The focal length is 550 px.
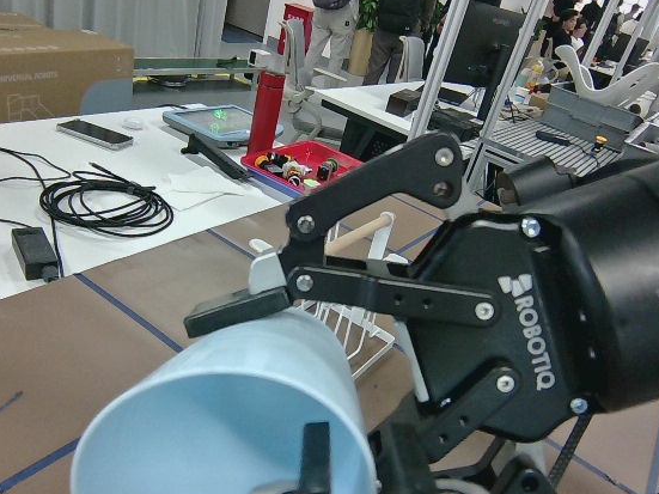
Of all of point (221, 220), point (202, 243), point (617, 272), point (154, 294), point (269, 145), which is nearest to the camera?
point (617, 272)

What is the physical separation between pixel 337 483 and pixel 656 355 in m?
0.10

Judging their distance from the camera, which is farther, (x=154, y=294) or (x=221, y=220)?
(x=221, y=220)

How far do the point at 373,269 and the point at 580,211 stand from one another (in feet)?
0.21

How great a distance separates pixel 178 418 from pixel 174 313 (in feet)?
1.77

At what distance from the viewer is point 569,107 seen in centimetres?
222.8

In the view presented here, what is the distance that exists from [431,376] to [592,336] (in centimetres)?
5.1

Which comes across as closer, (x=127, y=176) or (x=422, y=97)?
(x=127, y=176)

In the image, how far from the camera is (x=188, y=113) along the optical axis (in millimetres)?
1526

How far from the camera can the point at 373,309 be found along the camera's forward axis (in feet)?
0.57

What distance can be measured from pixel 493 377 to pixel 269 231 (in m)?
0.81

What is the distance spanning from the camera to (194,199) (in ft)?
3.81

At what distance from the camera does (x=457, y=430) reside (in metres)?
0.18

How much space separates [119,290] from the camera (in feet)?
2.38

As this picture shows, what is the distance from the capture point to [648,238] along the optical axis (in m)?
0.16

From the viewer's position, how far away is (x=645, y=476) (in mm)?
665

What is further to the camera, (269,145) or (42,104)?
(42,104)

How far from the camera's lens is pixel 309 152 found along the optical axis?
1508 mm

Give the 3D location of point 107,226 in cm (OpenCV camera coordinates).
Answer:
(-39.5, -3.6, 98.4)

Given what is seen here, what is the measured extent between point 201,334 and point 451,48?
1.24m

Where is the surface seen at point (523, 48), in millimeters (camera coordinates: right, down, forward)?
(603, -618, 1741)

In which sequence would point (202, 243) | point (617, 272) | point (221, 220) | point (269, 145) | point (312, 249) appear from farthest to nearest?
point (269, 145), point (221, 220), point (202, 243), point (312, 249), point (617, 272)

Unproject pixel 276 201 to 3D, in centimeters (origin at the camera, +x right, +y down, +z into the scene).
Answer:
(-11.9, -10.3, 125.6)
